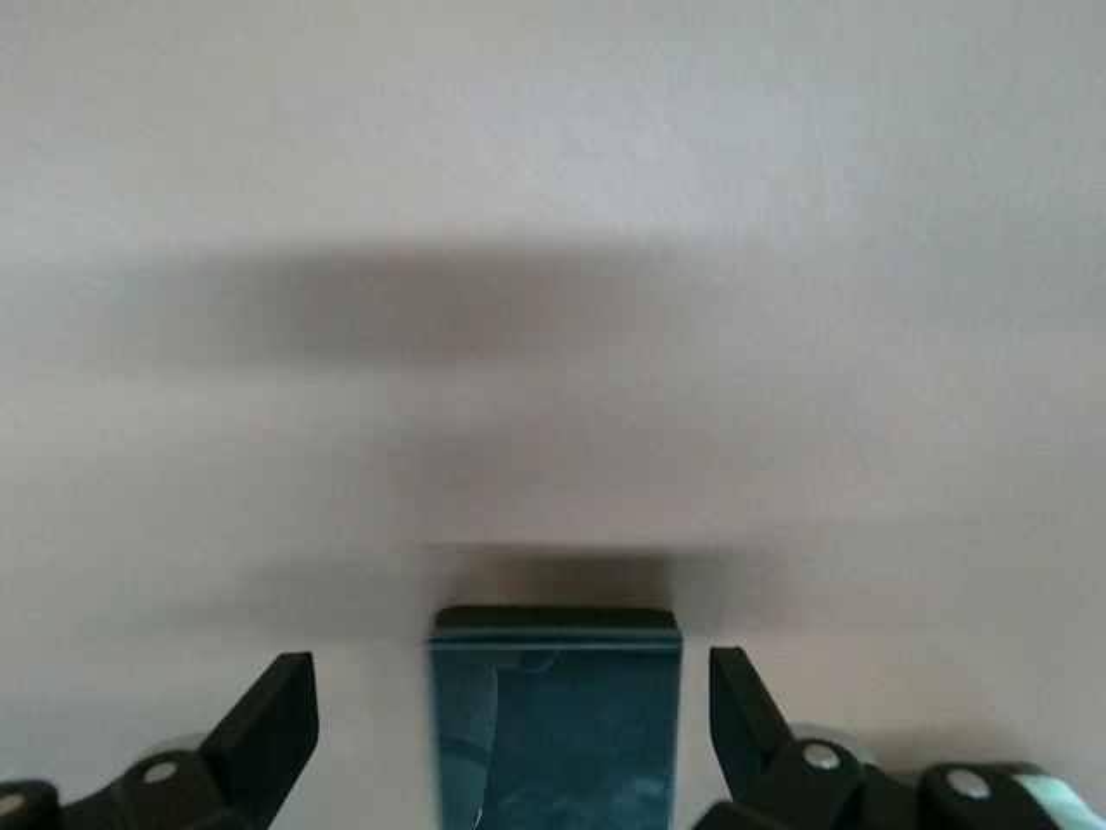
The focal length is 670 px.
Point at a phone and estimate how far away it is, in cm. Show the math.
Pixel: (557, 716)
Edges: (434, 718), (678, 718)
Span in the image = 678 - 434 = 244 px
Real span: about 7.0 cm
Depth = focal length * real span / span in the image = 670 * 7.0 / 244 = 19.2 cm
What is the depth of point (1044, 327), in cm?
17.4
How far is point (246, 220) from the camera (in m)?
0.168
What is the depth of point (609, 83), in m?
0.159
